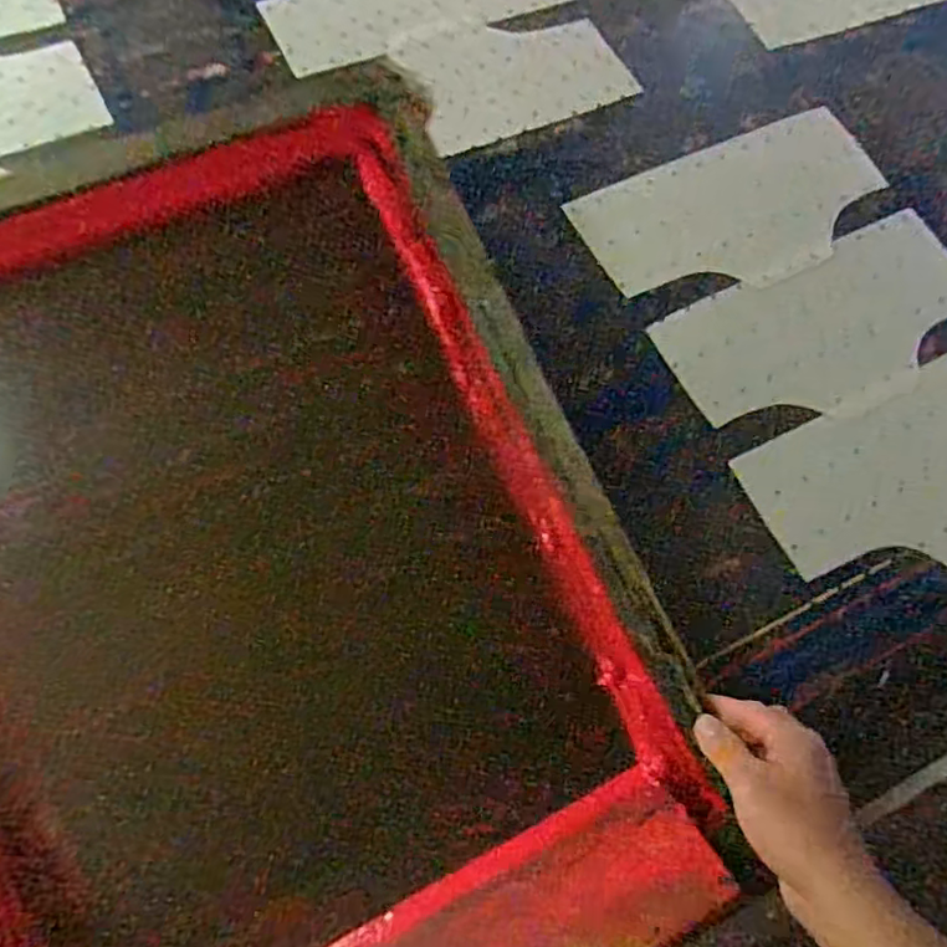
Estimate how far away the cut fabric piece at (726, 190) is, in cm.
73.8
